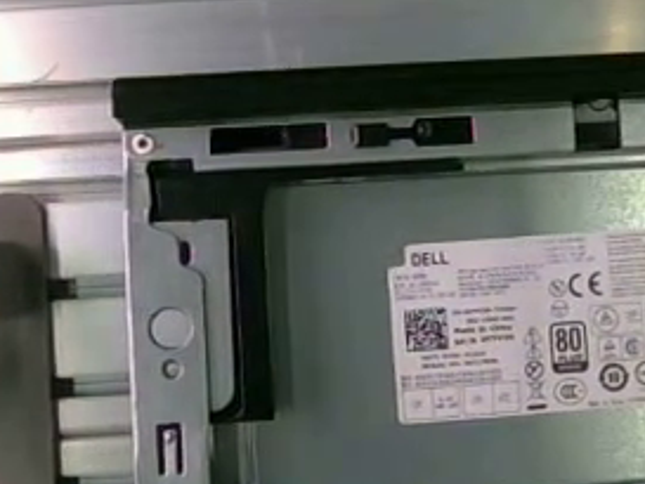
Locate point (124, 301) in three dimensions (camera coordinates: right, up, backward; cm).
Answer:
(-8.0, -2.4, -37.8)

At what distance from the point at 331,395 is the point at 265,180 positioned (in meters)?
0.053

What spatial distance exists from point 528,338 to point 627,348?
24mm

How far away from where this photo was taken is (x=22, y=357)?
0.372 m

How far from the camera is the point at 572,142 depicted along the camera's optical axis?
8.53 inches

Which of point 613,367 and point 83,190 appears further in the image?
point 83,190

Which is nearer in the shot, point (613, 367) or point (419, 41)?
point (613, 367)

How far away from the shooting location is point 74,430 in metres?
0.376

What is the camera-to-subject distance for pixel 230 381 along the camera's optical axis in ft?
0.684

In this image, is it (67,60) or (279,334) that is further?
(67,60)

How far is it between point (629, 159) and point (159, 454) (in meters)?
0.129

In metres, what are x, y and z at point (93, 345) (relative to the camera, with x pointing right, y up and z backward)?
(-0.093, -0.042, -0.377)

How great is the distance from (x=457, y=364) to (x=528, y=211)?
0.040 meters

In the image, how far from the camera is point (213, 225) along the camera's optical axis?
0.686 ft

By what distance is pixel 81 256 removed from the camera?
37.7 cm

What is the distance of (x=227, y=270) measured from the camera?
0.209 m

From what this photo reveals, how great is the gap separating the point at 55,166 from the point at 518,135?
0.734 ft

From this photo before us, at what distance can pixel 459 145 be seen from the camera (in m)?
0.215

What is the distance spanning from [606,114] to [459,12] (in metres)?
0.181

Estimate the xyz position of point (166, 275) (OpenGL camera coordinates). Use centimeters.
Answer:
(-3.5, -0.7, -20.7)

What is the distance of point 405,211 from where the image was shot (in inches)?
8.78
